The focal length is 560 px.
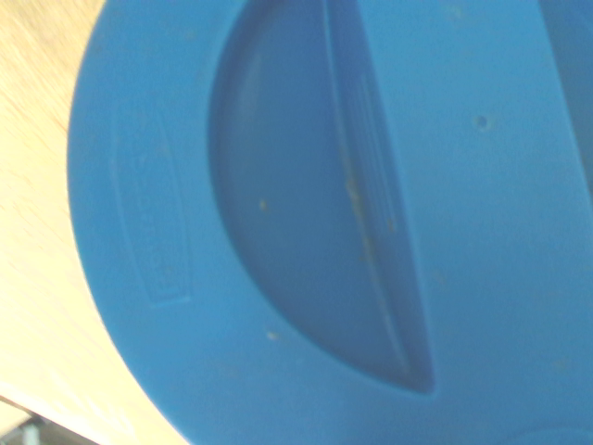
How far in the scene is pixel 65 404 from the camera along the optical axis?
0.524 metres

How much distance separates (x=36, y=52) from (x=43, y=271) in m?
0.172

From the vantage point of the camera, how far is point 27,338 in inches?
17.61

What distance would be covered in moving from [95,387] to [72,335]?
0.087m

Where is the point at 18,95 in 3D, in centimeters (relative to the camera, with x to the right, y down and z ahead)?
(-15.4, -6.8, 31.4)

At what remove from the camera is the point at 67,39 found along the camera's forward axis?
30.3 cm

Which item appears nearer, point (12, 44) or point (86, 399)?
point (12, 44)

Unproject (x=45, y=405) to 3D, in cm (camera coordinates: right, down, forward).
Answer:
(-22.8, 17.1, 51.4)

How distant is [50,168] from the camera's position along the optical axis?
1.159 ft

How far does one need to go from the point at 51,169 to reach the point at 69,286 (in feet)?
0.365

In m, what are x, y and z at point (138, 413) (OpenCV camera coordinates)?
(-0.168, 0.207, 0.596)

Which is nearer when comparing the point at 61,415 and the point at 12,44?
the point at 12,44

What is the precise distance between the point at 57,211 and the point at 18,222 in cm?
2.5

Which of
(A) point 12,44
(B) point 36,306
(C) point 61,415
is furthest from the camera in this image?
(C) point 61,415

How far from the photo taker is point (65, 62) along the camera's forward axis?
1.021ft

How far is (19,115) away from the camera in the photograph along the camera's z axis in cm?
32.2

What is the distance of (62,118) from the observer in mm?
334

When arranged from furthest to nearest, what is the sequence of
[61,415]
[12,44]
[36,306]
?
[61,415] → [36,306] → [12,44]

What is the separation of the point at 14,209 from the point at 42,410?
0.242 meters

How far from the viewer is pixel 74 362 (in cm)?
49.1

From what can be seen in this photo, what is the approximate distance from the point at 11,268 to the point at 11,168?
88 mm

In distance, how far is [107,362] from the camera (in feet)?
1.669
